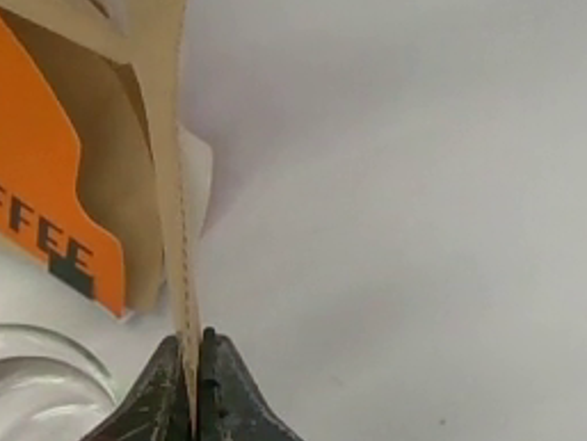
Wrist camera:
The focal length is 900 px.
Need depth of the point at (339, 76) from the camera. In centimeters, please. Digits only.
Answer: 44.6
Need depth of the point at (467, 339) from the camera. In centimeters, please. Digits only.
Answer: 39.6
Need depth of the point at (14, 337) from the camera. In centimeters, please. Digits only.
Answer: 25.9
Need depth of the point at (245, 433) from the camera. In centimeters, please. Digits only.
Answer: 10.0
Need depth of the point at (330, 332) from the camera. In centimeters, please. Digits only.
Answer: 39.3
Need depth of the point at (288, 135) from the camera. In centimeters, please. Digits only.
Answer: 43.0
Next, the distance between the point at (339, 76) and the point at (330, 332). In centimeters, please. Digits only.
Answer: 13.1
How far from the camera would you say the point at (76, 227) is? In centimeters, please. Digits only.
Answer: 34.4
